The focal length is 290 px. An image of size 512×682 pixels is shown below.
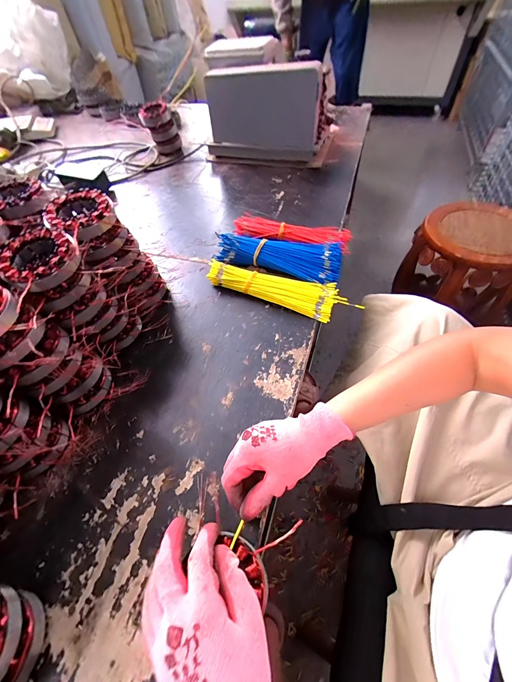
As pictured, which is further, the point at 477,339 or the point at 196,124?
the point at 196,124

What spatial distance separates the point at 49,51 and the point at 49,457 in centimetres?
172.6

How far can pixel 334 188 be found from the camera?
0.72 m

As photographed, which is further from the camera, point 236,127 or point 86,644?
point 236,127

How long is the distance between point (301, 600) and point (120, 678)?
22.52 inches

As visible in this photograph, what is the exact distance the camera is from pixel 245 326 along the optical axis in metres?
0.49

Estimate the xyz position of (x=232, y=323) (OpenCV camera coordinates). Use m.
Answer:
(-0.041, -0.031, 0.502)

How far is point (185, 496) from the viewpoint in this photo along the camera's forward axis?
348mm

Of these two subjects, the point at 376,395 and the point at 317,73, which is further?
the point at 317,73

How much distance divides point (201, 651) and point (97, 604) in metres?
0.17

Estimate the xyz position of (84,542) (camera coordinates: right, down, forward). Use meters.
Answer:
(-0.197, 0.232, 0.332)

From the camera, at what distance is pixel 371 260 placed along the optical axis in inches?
47.46

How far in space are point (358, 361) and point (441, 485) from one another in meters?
0.24

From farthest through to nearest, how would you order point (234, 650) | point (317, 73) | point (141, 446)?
point (317, 73), point (141, 446), point (234, 650)

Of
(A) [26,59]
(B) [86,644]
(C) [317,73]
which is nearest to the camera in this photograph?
(B) [86,644]

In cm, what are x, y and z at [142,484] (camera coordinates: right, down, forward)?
(-14.3, 18.0, 36.2)

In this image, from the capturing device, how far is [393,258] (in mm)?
1158

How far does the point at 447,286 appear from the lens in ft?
2.92

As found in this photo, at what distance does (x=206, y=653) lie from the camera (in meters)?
0.20

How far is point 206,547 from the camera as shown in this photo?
253mm

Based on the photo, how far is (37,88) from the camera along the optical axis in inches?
44.97

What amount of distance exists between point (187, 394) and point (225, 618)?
263mm

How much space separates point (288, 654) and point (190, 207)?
108.7 cm
